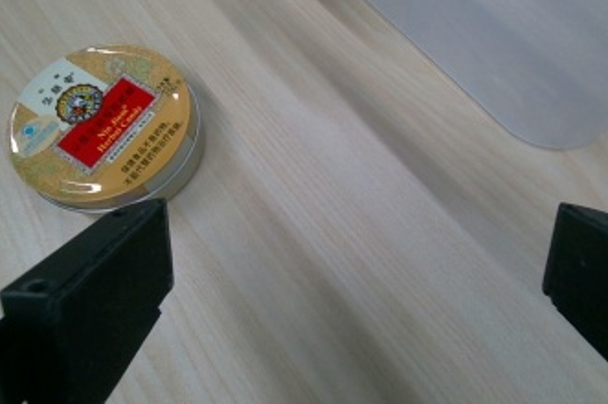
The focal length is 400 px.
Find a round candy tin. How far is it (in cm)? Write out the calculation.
Pixel: (105, 122)
Edge pixels: (12, 148), (194, 108)
Apparent size = sqrt((194 - 12)**2 + (148 - 108)**2) = 186 px
True size ~ 6.9 cm
Depth = focal length * true size / apparent size = 400 * 6.9 / 186 = 14.8 cm
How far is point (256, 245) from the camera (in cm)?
15.8
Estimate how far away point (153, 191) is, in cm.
15.0
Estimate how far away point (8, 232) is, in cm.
16.0
